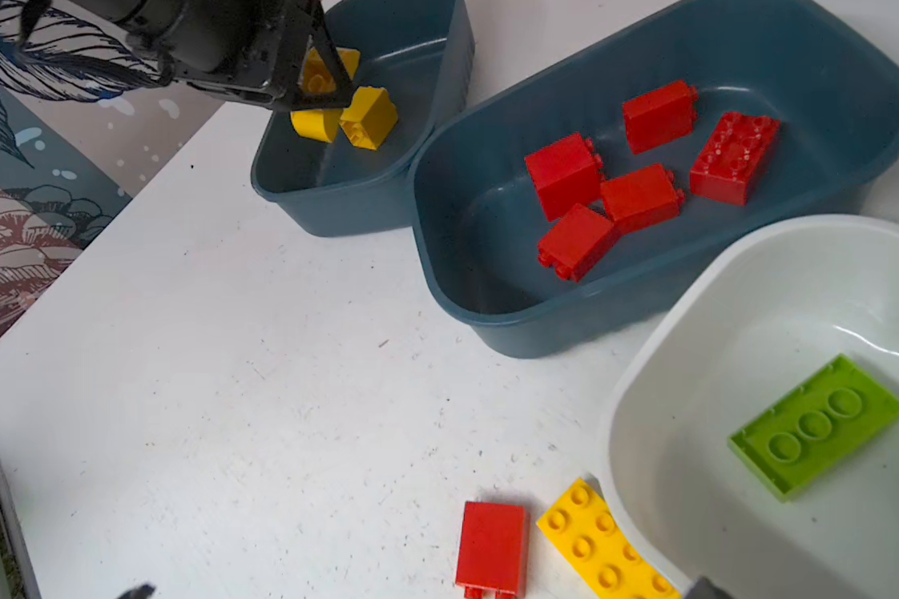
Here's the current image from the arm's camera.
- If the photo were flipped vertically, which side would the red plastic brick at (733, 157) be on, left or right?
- Right
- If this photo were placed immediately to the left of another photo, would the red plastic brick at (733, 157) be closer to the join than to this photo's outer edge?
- Yes
